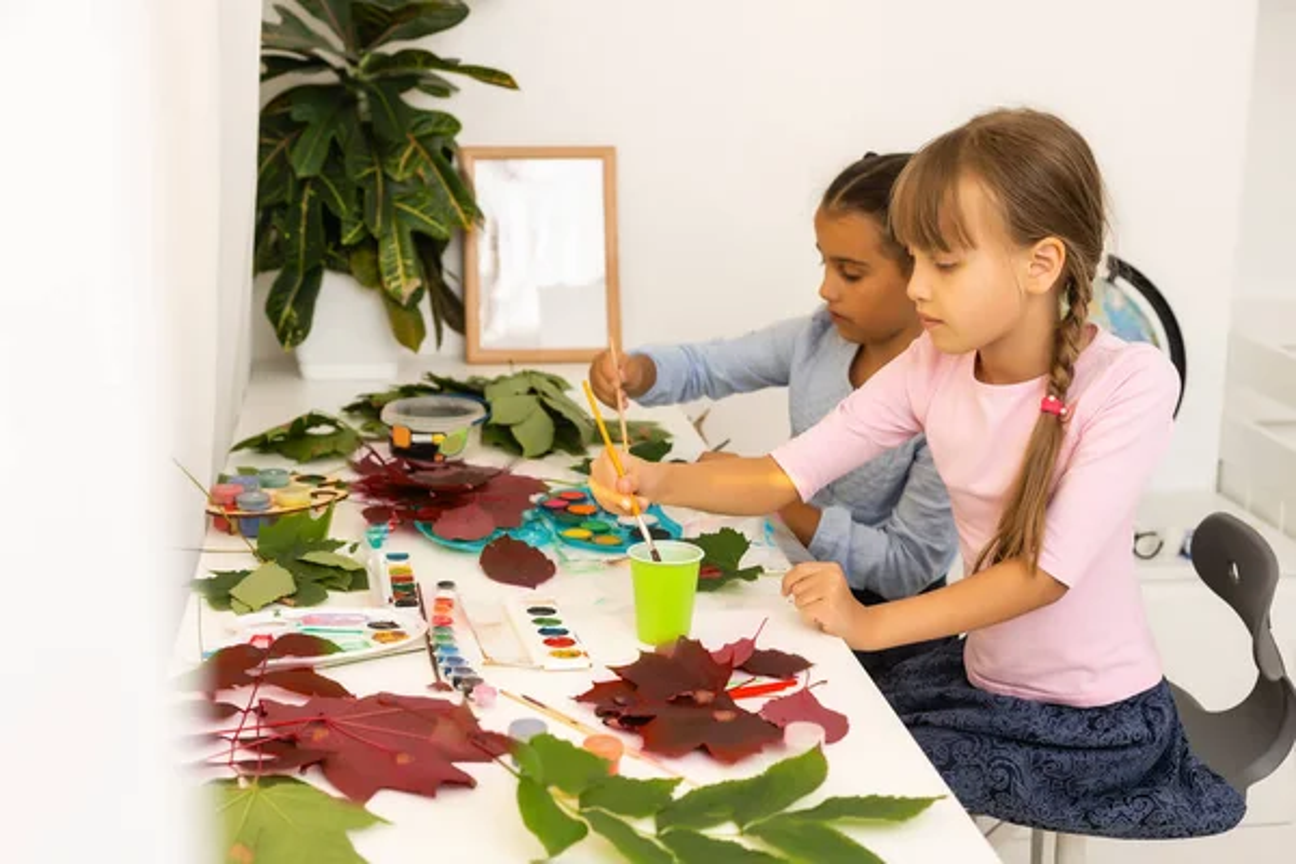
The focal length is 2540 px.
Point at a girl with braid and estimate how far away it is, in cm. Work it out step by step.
Location: (1014, 500)
Endpoints: (949, 137), (1059, 830)
Span in the image = √((1059 - 949)² + (830 - 137)²) = 702 px
Real span ≈ 67.8 cm
Distance from the camera = focal length × real span / span in the image = 2540 × 67.8 / 702 = 245.3 cm
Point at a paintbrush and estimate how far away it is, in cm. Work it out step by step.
Location: (590, 731)
Endpoints: (502, 690), (696, 785)
Span in the image = √((696 - 502)² + (785 - 690)²) = 216 px
Real span ≈ 18.4 cm
Distance from the camera = focal length × real span / span in the image = 2540 × 18.4 / 216 = 216.4 cm
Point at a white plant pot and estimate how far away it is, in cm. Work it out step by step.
Location: (348, 335)
Endpoints: (329, 271), (361, 379)
Span in the image = √((361 - 329)² + (379 - 271)²) = 113 px
Real span ≈ 15.6 cm
Distance from the camera = focal length × real span / span in the image = 2540 × 15.6 / 113 = 350.7 cm
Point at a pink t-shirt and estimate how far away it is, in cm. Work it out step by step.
Location: (1076, 513)
Endpoints: (916, 340), (1158, 677)
Span in the image = √((1158 - 916)² + (677 - 340)²) = 415 px
Real span ≈ 40.9 cm
Distance from the camera = focal length × real span / span in the image = 2540 × 40.9 / 415 = 250.3 cm
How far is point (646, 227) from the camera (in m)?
3.742
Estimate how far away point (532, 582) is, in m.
2.473
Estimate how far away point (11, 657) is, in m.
1.325
